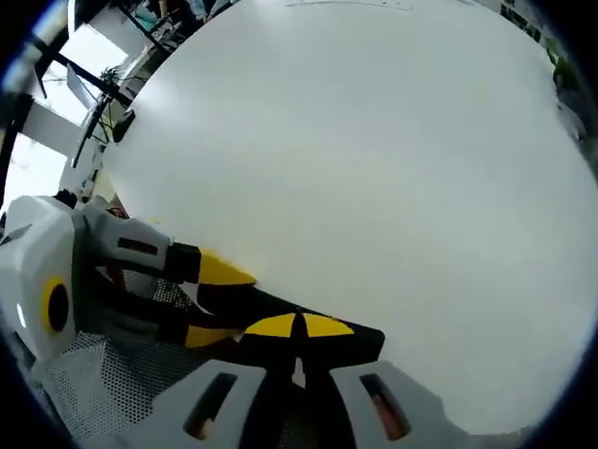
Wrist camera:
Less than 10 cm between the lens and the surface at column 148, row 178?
no

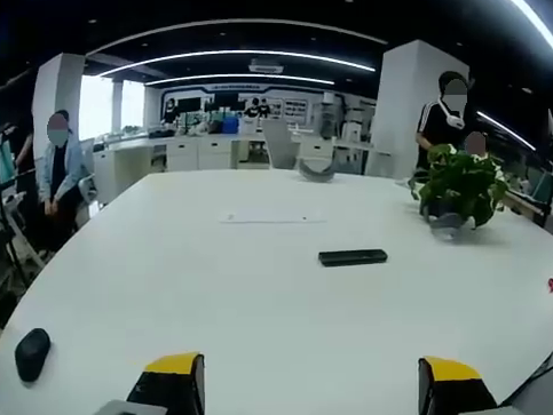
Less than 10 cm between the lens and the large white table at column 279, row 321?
no

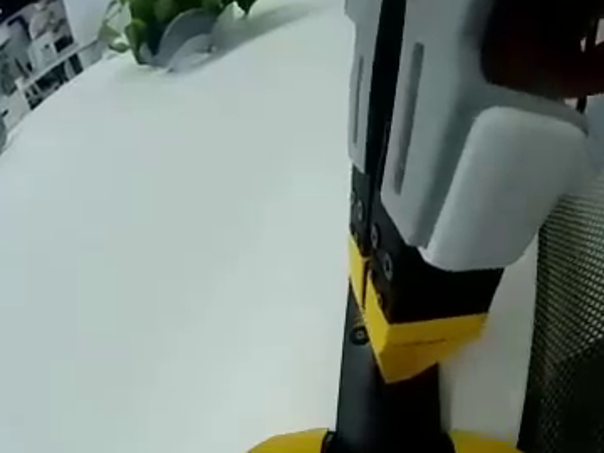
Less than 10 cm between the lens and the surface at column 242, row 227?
no

